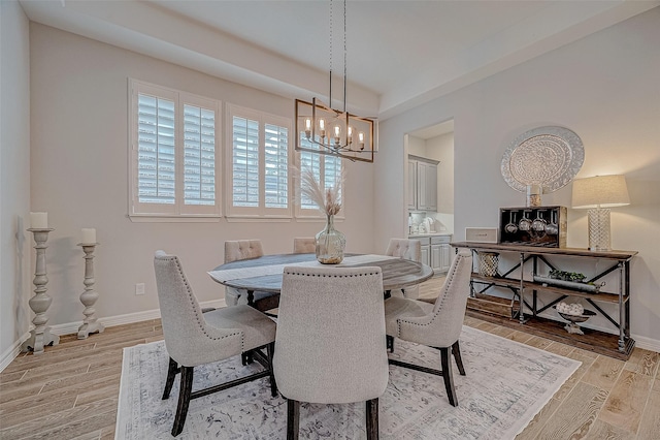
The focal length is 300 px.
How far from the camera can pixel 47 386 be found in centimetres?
196

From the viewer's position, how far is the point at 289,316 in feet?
3.92

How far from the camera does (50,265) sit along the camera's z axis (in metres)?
2.78

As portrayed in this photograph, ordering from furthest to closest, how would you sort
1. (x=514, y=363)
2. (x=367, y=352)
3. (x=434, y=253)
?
(x=434, y=253)
(x=514, y=363)
(x=367, y=352)

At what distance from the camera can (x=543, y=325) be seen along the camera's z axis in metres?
2.96

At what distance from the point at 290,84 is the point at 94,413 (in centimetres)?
371

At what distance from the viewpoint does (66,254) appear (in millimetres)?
2842

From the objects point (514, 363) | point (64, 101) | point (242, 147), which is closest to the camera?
point (514, 363)

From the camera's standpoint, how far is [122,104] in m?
3.10

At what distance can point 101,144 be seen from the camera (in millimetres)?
3004

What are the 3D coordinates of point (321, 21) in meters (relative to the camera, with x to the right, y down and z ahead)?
(-0.09, -2.05, 3.06)

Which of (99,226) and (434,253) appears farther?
(434,253)

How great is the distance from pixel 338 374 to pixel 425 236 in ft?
15.6

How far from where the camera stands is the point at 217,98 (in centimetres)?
368

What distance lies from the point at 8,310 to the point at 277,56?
362 centimetres

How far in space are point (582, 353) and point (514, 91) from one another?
2.78 m

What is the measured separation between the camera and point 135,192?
316 cm

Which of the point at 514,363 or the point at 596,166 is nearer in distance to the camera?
the point at 514,363

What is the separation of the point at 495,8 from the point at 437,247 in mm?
3986

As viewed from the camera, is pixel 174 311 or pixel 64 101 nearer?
pixel 174 311

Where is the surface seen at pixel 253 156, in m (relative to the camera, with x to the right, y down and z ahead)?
(-1.02, -0.84, 3.93)

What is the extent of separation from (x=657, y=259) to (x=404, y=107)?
3.41m

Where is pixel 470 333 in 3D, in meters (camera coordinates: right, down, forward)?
(1.37, 1.10, 2.88)
